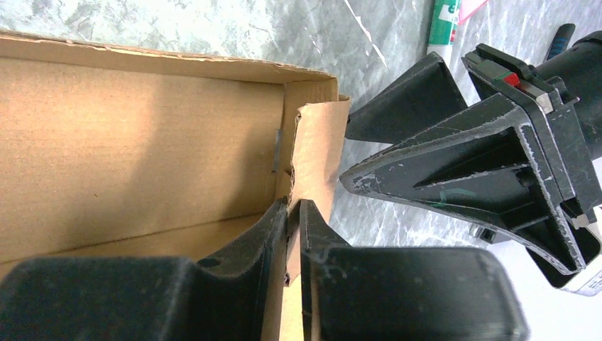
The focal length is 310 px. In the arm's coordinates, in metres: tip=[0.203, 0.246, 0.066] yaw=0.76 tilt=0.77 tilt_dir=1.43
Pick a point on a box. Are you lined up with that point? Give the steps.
Box: pixel (160, 141)
Going straight down, the gripper lands at: (239, 167)
Offset right in the picture: about -0.042 m
Offset up in the picture: about 0.025 m
Picture right, in the arm's axes = (cos(yaw), sin(yaw)) = (cos(0.76), sin(0.76)) = (0.725, 0.689)
Picture up, in the arm's axes = (-sin(yaw), cos(yaw)) = (-0.689, 0.725)
Move = offset right * picture right + offset up * picture up = -0.042 * (0.725, 0.689) + 0.025 * (-0.689, 0.725) = (-0.048, -0.011) m
New position = tip + move = (0.203, 0.246) + (-0.048, -0.011) = (0.155, 0.235) m
Distance to move = sqrt((-0.048)^2 + (-0.011)^2) = 0.049 m
Lined up (within 0.02 m)? 0.049 >= 0.02, so no
